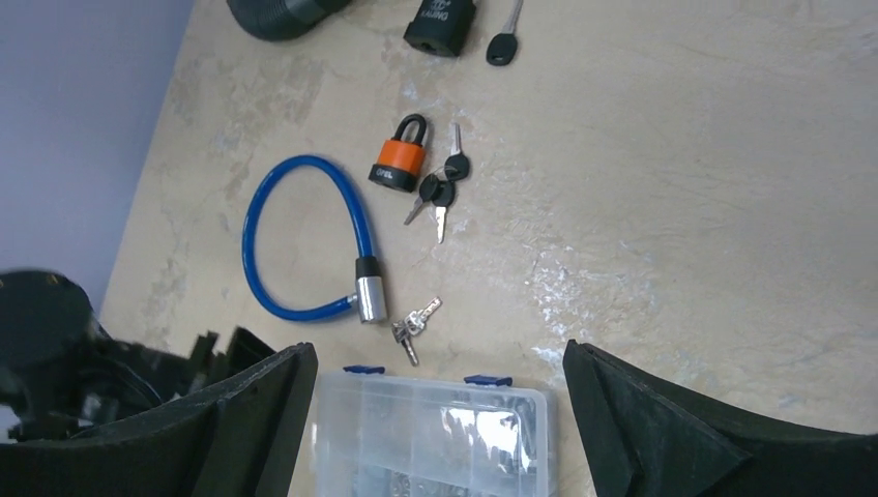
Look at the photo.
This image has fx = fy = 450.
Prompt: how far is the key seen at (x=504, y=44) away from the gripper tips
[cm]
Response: It's 32.0 centimetres.

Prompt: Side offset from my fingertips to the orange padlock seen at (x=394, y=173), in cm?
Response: Estimate: 4.1 centimetres left.

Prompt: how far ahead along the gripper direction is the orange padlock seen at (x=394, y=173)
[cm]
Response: Approximately 26.3 centimetres.

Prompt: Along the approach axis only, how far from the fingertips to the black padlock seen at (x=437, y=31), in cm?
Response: 33.9 centimetres from the fingertips.

